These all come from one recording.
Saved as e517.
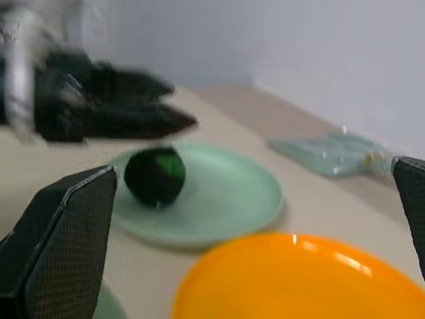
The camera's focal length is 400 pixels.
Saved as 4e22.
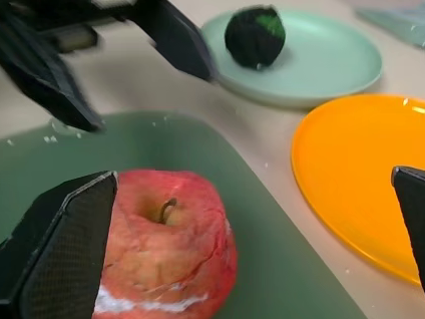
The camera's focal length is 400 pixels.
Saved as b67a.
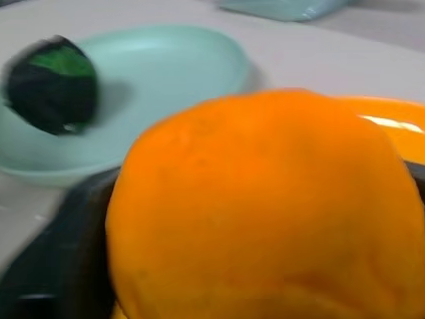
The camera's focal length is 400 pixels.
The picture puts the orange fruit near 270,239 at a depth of 6 cm.
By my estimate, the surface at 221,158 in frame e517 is 50 cm from the camera.
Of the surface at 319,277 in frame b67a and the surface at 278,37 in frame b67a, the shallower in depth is the surface at 319,277 in frame b67a.
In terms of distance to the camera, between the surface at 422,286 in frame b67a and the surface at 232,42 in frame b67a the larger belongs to the surface at 232,42 in frame b67a.
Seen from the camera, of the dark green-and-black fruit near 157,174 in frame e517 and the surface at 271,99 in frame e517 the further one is the surface at 271,99 in frame e517.
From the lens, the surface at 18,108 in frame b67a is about 26 cm away.
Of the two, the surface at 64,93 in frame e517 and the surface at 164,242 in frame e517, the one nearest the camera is the surface at 64,93 in frame e517.
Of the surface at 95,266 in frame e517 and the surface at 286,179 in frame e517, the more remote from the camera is the surface at 286,179 in frame e517.
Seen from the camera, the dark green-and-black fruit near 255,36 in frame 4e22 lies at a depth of 38 cm.
